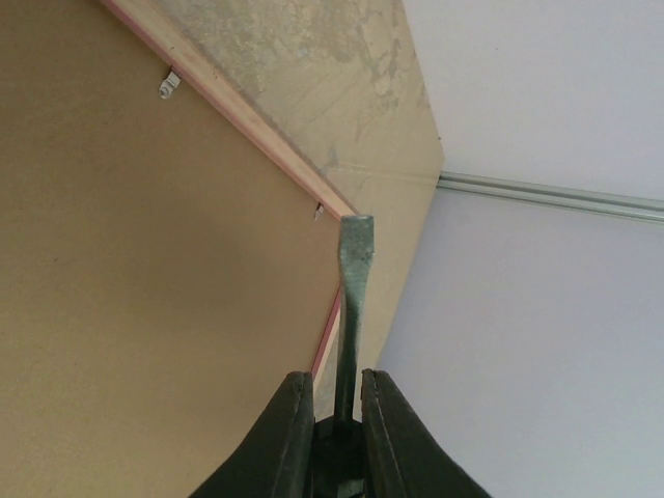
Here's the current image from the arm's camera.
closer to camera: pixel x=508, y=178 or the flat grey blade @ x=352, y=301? the flat grey blade @ x=352, y=301
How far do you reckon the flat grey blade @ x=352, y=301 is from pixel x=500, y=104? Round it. 61 cm
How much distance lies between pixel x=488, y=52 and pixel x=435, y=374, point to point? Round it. 53 cm
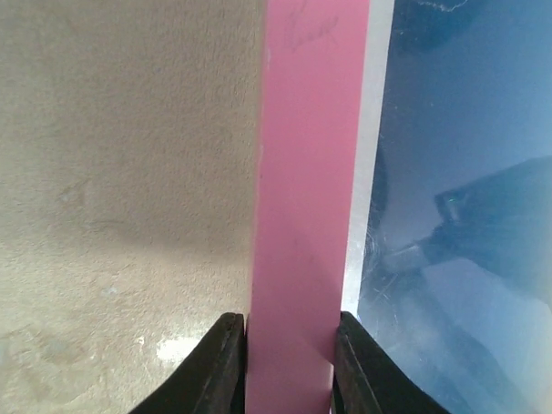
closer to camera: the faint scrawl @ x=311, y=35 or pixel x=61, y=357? the faint scrawl @ x=311, y=35
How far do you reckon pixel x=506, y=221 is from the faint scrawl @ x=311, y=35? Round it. 11 cm
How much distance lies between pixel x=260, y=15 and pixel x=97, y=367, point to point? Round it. 14 cm
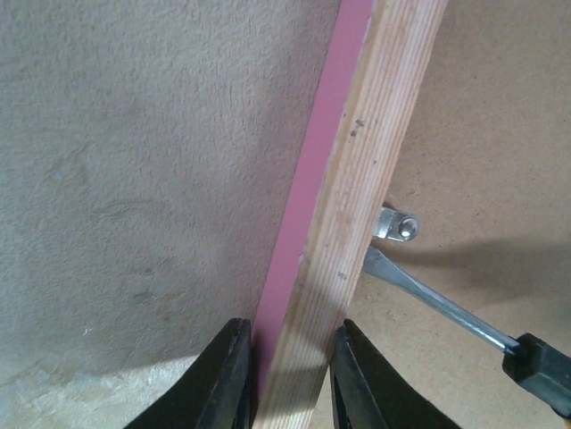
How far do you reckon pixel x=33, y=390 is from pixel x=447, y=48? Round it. 14 cm
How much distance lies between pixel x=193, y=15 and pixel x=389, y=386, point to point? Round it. 8 cm
